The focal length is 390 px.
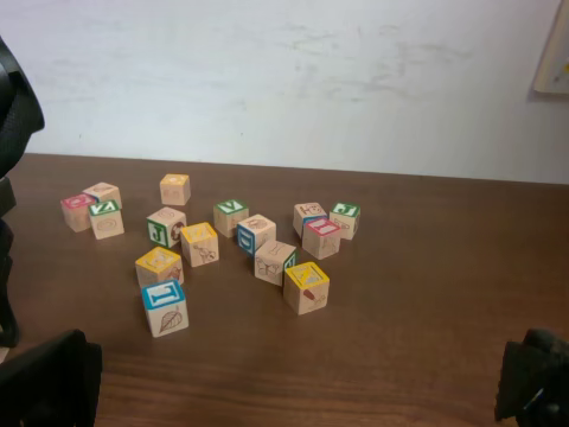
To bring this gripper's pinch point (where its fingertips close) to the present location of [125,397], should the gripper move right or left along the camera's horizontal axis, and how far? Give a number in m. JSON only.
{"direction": "left", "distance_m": 0.109}

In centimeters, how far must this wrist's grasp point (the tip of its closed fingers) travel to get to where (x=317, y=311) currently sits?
25.7

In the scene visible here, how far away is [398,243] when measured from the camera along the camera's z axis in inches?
17.56

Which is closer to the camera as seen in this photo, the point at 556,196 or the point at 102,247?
the point at 102,247

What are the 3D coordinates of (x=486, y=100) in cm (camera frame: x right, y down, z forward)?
(29.5, -16.5, 56.0)

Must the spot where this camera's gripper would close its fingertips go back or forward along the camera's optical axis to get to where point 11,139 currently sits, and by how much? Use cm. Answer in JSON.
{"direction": "forward", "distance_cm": 9.7}

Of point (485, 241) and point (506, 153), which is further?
point (506, 153)

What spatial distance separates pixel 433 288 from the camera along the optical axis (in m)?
0.378

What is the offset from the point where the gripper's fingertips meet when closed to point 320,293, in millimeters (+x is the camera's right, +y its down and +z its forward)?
(32, 35, 240)

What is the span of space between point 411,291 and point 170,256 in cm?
23.2

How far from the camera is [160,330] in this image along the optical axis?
308 mm

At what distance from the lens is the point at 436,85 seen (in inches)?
21.76

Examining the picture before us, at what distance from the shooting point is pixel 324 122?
23.11 inches

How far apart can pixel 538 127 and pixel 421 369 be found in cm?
46.6

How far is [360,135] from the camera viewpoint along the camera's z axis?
595 millimetres

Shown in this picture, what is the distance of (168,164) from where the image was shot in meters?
0.615

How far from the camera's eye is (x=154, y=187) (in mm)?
542

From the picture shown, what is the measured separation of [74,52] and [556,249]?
69.1cm

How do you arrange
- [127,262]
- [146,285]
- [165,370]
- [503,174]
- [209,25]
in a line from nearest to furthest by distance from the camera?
[165,370], [146,285], [127,262], [209,25], [503,174]

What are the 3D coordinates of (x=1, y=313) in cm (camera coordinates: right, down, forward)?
(-20.6, 7.3, 27.6)

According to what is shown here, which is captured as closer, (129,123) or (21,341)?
(21,341)

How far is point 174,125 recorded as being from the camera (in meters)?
0.599

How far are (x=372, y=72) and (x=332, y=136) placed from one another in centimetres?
10.9

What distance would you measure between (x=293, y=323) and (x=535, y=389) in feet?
0.855

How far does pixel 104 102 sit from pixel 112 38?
0.313 feet

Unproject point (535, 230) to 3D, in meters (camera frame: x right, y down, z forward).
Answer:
(0.317, 0.022, 0.486)

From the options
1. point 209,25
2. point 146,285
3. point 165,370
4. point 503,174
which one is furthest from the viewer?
point 503,174
